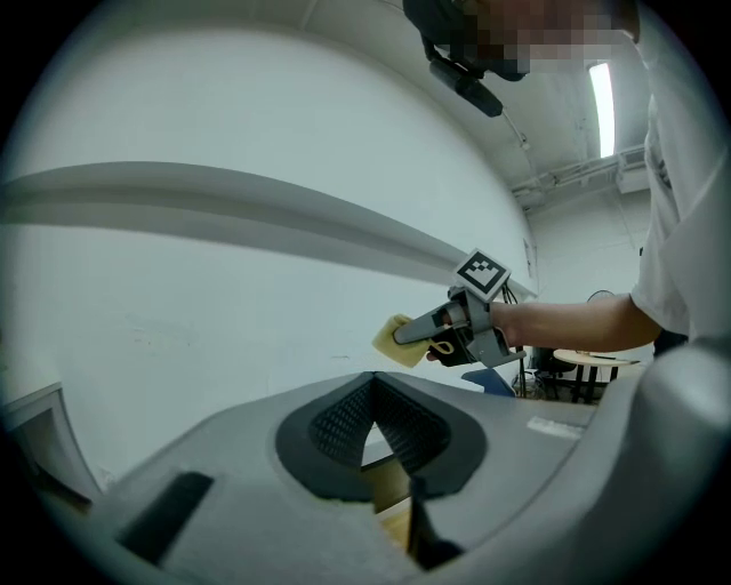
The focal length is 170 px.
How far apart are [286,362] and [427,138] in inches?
65.64

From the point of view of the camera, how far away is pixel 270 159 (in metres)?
0.445

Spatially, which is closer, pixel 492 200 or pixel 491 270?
pixel 491 270

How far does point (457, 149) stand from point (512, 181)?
196.4 centimetres

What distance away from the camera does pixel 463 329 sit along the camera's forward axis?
0.226 metres

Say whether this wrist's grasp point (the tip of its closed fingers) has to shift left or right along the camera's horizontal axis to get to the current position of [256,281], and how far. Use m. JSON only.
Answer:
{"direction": "left", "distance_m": 0.372}

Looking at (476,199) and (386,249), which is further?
(476,199)

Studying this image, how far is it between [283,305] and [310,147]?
595 millimetres

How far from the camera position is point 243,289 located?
1.569ft

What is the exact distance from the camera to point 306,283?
1.935 ft

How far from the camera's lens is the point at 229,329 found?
0.441 m

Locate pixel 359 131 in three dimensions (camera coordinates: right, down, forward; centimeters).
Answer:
(-4.7, -77.9, 67.1)

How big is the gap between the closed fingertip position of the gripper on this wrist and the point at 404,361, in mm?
171

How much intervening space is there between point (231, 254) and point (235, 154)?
0.328 m

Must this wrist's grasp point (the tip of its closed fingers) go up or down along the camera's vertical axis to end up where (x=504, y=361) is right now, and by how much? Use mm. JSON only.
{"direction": "down", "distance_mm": 42}

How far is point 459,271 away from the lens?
0.228m

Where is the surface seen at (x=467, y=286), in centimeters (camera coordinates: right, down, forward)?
(13.4, -0.5, 21.5)

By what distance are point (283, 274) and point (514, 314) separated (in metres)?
0.613

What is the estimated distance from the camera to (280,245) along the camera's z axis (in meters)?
0.552

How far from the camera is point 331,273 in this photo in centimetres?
64.4

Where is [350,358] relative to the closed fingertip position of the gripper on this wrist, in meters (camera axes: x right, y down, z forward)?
(-0.081, 0.213, 0.534)

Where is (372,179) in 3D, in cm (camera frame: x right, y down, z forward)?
(1.8, -47.9, 67.5)

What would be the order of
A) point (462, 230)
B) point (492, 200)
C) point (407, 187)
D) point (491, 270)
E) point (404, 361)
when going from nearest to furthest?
point (491, 270), point (404, 361), point (407, 187), point (462, 230), point (492, 200)

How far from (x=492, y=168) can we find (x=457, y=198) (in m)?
2.032

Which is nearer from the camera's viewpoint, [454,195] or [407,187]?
[407,187]

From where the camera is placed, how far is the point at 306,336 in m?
0.569

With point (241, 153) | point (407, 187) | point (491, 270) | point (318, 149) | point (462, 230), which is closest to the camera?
point (491, 270)
